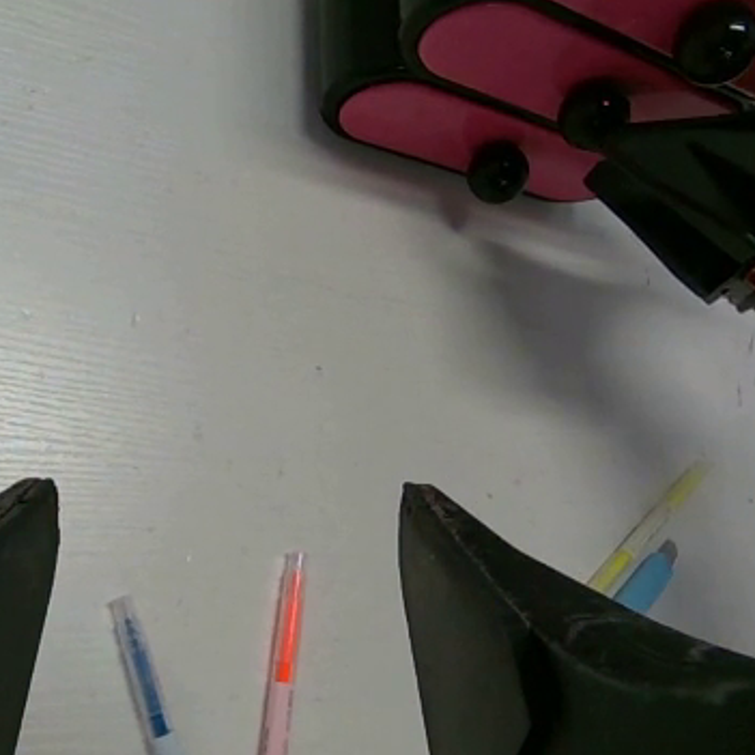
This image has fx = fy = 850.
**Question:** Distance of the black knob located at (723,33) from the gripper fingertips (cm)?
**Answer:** 28.8 cm

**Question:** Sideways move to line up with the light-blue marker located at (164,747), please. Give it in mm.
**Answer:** Left 28 mm

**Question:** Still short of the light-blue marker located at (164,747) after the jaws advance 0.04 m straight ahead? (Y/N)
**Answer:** N

